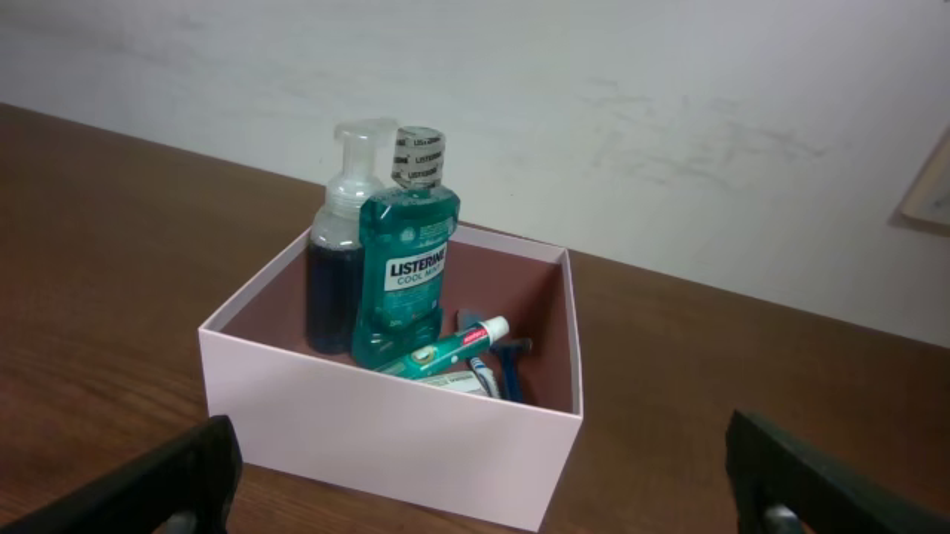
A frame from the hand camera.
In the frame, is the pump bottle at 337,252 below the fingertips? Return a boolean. False.
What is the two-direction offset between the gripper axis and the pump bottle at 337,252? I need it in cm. Left 9.2 cm; down 5.8 cm.
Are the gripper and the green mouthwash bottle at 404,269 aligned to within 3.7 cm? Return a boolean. False
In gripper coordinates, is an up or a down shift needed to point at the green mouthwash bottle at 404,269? Down.
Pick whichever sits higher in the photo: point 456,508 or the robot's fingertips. The robot's fingertips.
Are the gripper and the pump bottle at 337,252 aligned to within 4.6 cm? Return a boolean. False
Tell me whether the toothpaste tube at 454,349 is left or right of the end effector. Left.
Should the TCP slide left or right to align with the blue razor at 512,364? Right.
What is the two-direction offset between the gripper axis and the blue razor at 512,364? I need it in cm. Right 3.3 cm; down 16.5 cm.
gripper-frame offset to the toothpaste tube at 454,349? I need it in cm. Left 1.4 cm; down 13.9 cm; forward 23.5 cm.
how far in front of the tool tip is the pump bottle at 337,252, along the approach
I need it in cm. Around 23.0 cm.
